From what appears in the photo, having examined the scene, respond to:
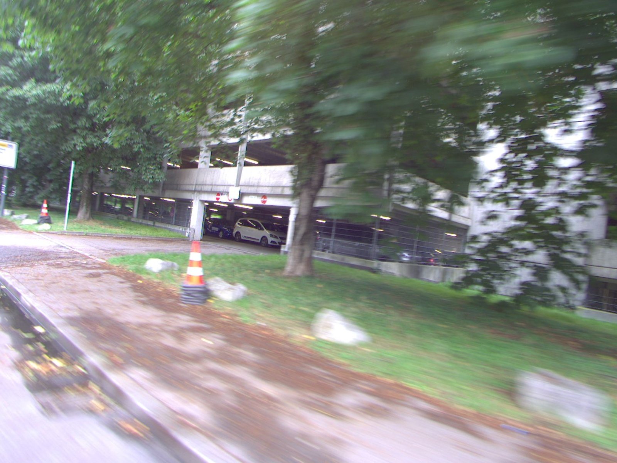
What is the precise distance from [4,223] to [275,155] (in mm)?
13585

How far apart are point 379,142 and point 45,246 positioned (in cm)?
1245

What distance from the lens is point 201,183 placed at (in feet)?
66.9

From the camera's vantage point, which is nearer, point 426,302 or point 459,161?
point 459,161

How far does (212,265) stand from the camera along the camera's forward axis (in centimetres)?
1007

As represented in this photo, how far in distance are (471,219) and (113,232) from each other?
16.8 m

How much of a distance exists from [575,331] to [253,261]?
28.9ft

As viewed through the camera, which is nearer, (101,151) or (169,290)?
(169,290)

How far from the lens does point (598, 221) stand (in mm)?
14486

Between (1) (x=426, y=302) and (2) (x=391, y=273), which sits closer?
(1) (x=426, y=302)

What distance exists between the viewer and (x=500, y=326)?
7217mm

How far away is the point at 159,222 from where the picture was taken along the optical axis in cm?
2397

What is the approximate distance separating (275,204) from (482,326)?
10800mm

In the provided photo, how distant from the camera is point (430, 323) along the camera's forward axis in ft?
22.3

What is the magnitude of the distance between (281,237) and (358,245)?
39.4 feet

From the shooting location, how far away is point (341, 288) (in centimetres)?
872

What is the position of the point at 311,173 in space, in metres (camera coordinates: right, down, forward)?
(0.07, -1.34, 9.26)

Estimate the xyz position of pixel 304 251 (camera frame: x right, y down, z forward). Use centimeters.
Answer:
(-10, 47, 921)

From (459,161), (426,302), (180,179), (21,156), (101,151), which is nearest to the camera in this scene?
(459,161)

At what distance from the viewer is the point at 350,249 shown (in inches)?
534

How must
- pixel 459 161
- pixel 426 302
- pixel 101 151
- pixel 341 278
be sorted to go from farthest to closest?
pixel 101 151
pixel 341 278
pixel 426 302
pixel 459 161

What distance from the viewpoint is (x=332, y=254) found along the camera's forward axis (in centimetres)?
1357

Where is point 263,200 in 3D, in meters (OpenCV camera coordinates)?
(-1.94, -1.30, 16.77)
